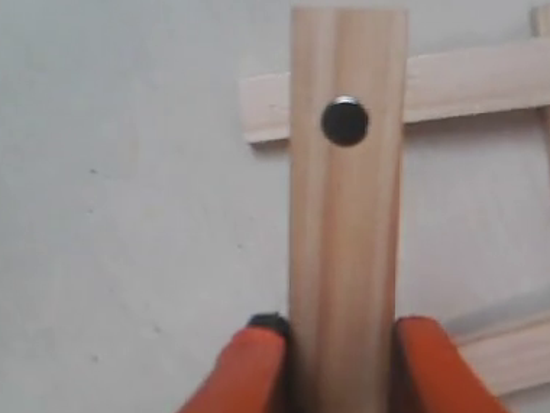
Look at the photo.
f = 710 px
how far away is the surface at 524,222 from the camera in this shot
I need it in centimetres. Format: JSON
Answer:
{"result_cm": 20.5}
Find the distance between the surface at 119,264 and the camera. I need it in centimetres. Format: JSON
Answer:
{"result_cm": 20.5}
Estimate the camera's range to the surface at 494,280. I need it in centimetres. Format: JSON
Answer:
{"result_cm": 20.8}
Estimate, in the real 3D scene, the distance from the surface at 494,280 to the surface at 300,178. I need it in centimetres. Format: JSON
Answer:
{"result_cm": 12.6}
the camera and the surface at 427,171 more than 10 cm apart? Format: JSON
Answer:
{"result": true}
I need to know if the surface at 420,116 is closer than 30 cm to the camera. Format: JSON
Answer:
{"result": true}
